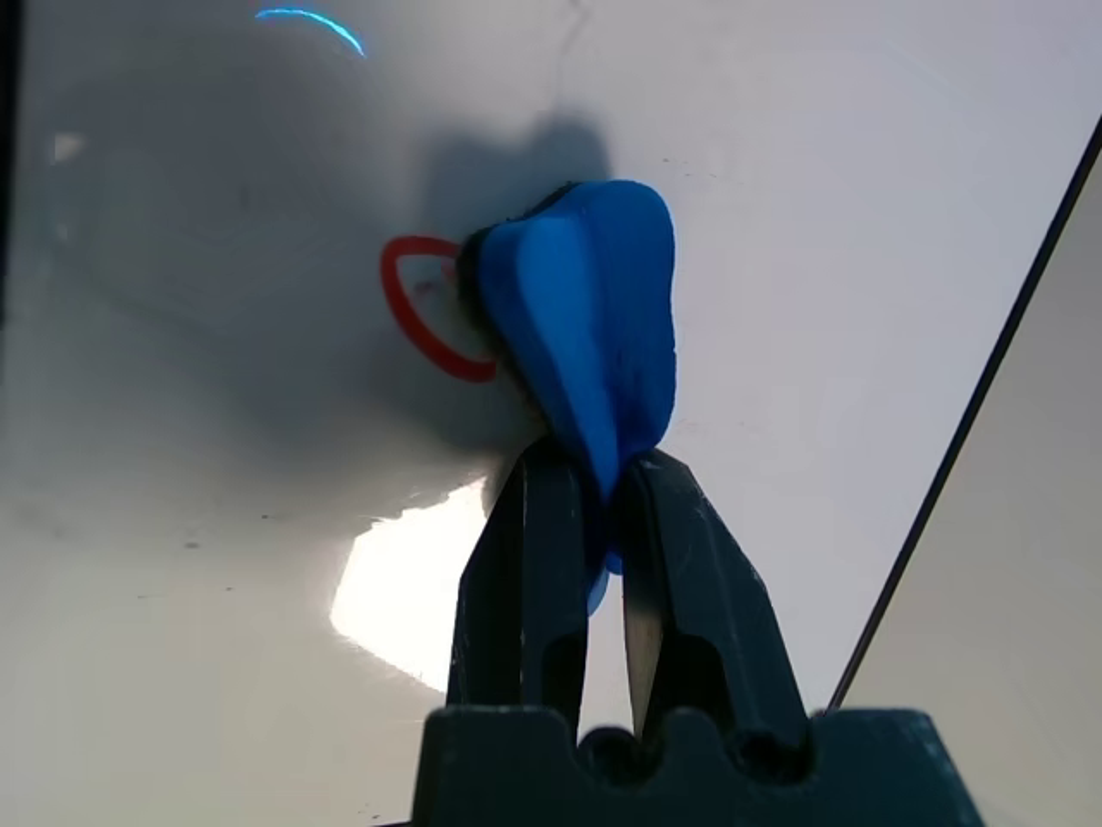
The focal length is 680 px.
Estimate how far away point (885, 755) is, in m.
0.063
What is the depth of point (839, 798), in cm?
6.0
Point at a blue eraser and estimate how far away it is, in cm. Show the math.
Location: (594, 310)
Edge pixels: (538, 205), (671, 415)
Size in the image = √((671 - 538)² + (415 - 205)²) = 249 px
True size ≈ 4.2 cm
Depth = focal length · true size / size in the image = 680 · 4.2 / 249 = 11.5 cm
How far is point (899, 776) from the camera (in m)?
0.061
